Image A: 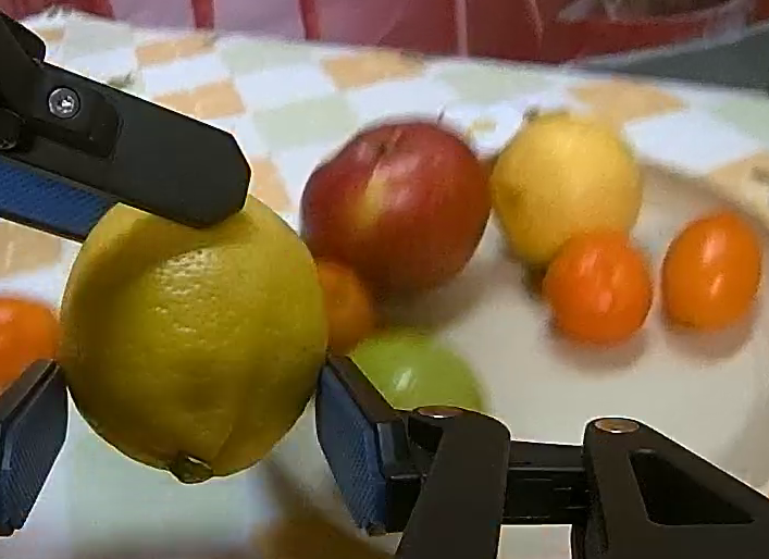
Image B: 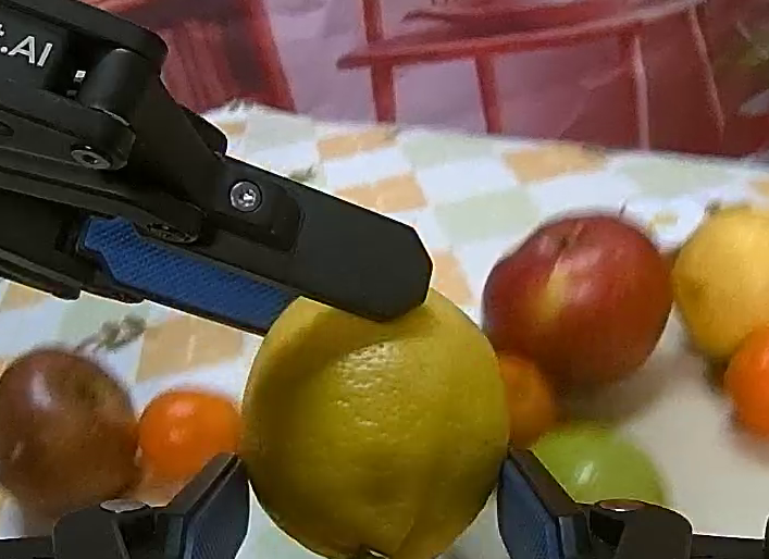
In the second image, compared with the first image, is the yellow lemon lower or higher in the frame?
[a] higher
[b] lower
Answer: [b] lower
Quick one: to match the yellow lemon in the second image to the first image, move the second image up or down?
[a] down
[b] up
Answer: [b] up
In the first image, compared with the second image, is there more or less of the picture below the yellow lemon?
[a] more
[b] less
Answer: [a] more
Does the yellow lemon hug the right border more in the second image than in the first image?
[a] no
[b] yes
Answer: [b] yes
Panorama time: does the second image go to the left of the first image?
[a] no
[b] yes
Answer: [b] yes
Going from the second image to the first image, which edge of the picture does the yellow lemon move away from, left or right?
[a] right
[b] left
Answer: [a] right
